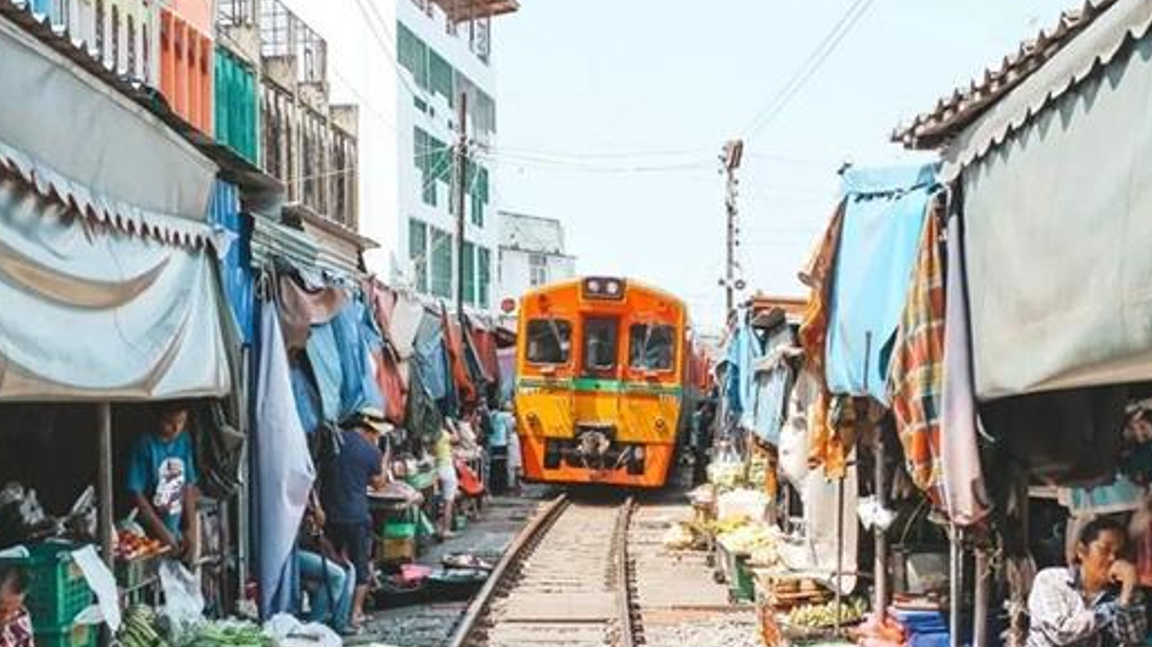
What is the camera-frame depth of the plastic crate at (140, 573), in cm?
855.5
